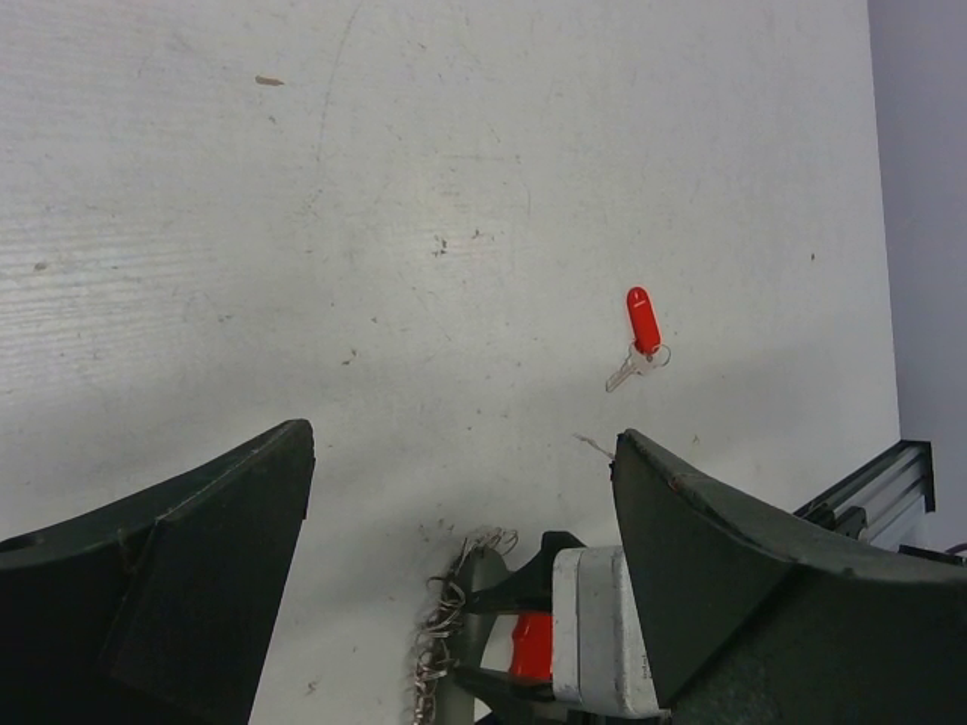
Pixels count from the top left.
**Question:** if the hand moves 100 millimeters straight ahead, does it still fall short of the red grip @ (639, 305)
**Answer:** yes

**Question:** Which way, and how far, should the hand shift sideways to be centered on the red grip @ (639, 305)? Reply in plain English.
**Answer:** The lateral offset of the red grip @ (639, 305) from the gripper fingertips is 113 millimeters to the right.

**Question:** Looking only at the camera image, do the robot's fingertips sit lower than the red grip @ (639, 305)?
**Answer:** Yes.

